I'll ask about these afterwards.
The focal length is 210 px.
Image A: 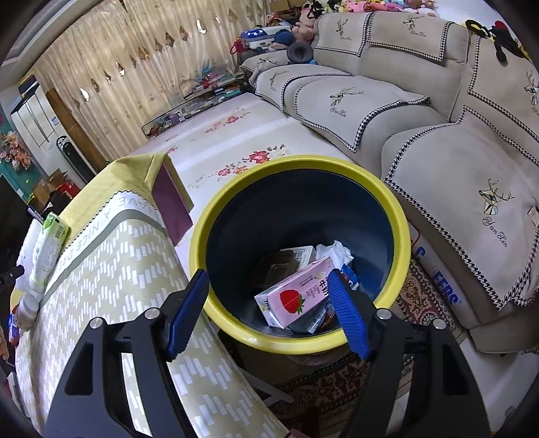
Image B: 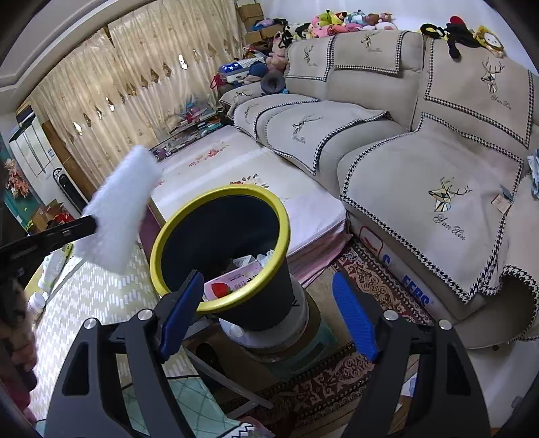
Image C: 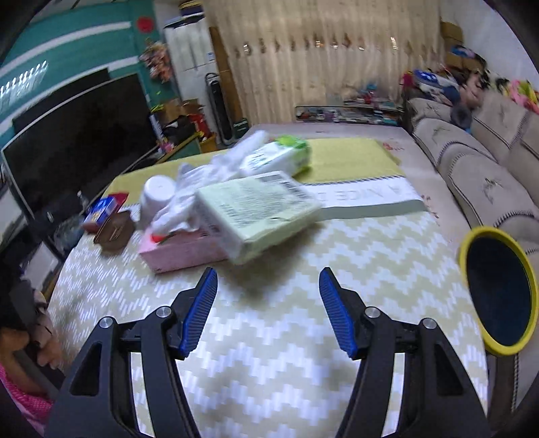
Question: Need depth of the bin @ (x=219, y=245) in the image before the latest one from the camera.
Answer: 43.9 centimeters

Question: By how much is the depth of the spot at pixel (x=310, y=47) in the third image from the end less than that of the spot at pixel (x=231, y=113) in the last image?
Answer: 95.1 centimeters

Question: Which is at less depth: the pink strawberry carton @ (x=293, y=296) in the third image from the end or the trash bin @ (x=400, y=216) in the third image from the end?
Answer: The trash bin

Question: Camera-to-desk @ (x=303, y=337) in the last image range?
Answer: 14.8 centimeters

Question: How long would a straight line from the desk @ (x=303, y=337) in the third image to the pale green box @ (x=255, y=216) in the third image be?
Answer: 10.8 centimeters

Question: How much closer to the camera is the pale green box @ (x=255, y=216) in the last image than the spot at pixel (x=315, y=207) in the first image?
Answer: 14.3 centimeters

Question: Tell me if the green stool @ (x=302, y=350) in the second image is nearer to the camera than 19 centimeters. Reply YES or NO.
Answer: NO

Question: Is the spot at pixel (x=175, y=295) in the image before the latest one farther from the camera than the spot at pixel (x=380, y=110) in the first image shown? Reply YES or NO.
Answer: NO

